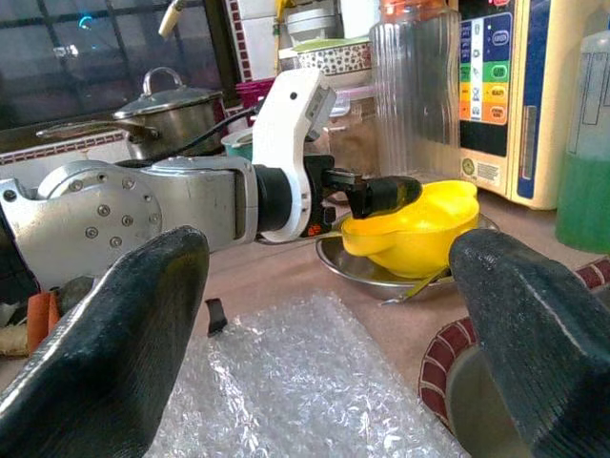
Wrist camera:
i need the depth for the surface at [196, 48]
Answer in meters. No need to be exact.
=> Around 0.93 m.
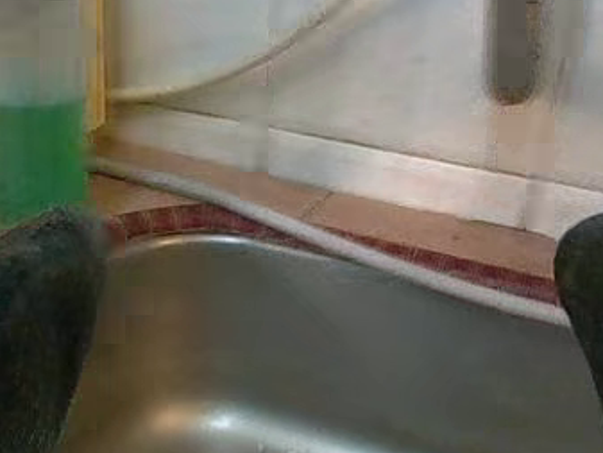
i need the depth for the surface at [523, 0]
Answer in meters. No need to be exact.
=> Around 0.36 m.
